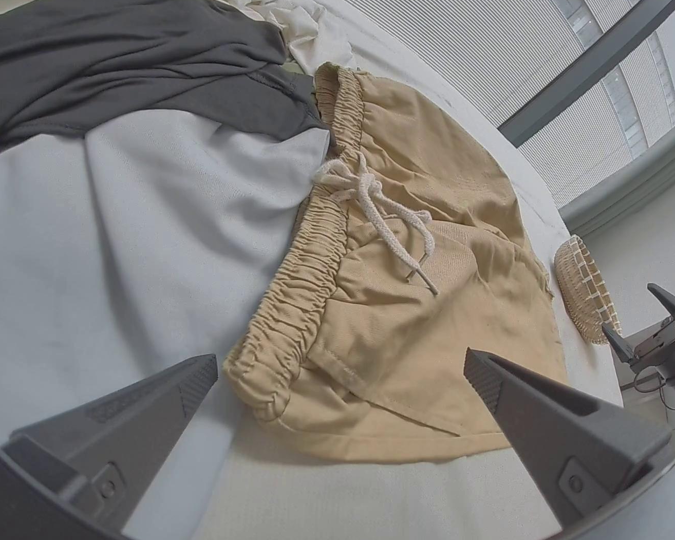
Along the viewing direction, how far away is the spot at pixel [270, 230]?
1) 8.2 centimetres
2) 15.1 centimetres
-> 2
what depth is the spot at pixel [261, 423] at
1) 22.8 centimetres
2) 15.8 centimetres
3) 33.0 centimetres
4) 10.9 centimetres
-> 4
What's the depth of the spot at pixel [259, 150] in this frame?
1) 59.8 centimetres
2) 14.7 centimetres
3) 29.6 centimetres
-> 2
How far away from the viewer does the spot at pixel [319, 272] sit?
1) 19.4 centimetres
2) 9.8 centimetres
3) 13.8 centimetres
-> 3
How distant is the spot at pixel [362, 288] from the spot at pixel [239, 26]?
1) 21.7 centimetres
2) 10.4 centimetres
-> 1
camera to the spot at pixel [184, 261] distance pls
1) 10.9 centimetres
2) 20.5 centimetres
3) 5.8 centimetres
-> 1
Measure how far the spot at pixel [184, 261] and the spot at pixel [261, 423] are from each other.
1) 7.9 centimetres
2) 4.1 centimetres
-> 1
Calculate the distance from the spot at pixel [270, 230] to the spot at pixel [259, 150].
1) 5.0 centimetres
2) 10.0 centimetres
3) 2.5 centimetres
4) 19.8 centimetres
-> 1
